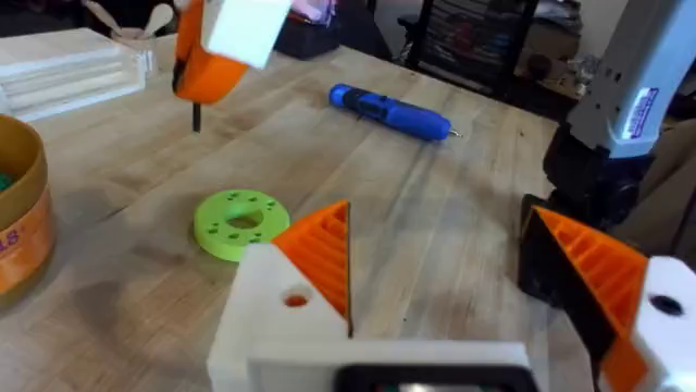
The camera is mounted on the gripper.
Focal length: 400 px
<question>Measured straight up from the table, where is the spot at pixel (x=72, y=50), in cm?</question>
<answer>Roughly 5.0 centimeters</answer>
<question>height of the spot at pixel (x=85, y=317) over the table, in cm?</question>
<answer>Roughly 0.0 centimeters</answer>
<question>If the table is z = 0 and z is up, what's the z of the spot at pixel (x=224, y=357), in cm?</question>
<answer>Roughly 20.3 centimeters</answer>
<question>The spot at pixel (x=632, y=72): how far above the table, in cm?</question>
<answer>Roughly 21.8 centimeters</answer>
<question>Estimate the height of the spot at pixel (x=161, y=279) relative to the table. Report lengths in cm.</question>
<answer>Roughly 0.0 centimeters</answer>
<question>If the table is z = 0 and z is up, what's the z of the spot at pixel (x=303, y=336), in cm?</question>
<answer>Roughly 20.6 centimeters</answer>
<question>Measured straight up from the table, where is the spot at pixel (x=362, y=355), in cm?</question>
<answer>Roughly 21.2 centimeters</answer>
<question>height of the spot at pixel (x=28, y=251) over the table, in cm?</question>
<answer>Roughly 4.4 centimeters</answer>
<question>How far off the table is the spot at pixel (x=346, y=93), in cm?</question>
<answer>Roughly 3.0 centimeters</answer>
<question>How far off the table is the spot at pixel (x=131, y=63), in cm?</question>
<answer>Roughly 3.5 centimeters</answer>
